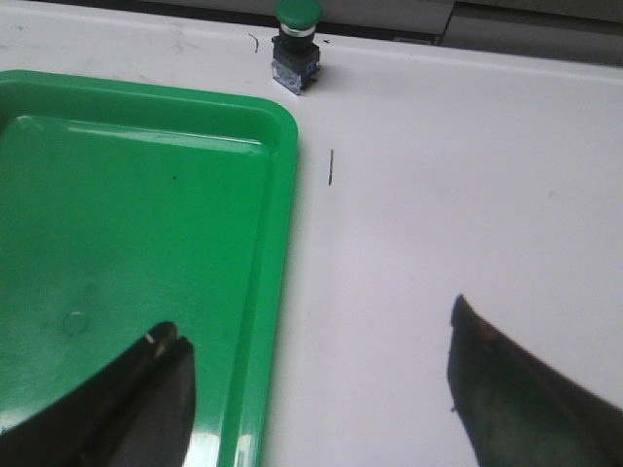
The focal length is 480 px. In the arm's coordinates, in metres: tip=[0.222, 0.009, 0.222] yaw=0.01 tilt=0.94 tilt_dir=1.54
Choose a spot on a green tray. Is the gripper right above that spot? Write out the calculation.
Green tray: at (146, 195)
Spot straight below the gripper: (303, 463)
Offset right in the image: about -0.121 m
Offset up in the image: about 0.185 m
Image right, in the arm's axes = (cos(yaw), sin(yaw)) = (cos(0.01), sin(0.01)) = (1.000, 0.010)
Image up, in the arm's axes = (-sin(yaw), cos(yaw)) = (-0.010, 1.000)
Move = offset right * image right + offset up * image up = -0.121 * (1.000, 0.010) + 0.185 * (-0.010, 1.000) = (-0.123, 0.184) m
Goal = tip + move = (0.222, 0.009) + (-0.123, 0.184) = (0.099, 0.193) m
Distance to move = sqrt((-0.123)^2 + 0.184^2) = 0.221 m
Lined up (within 0.02 m)? 0.221 >= 0.02, so no
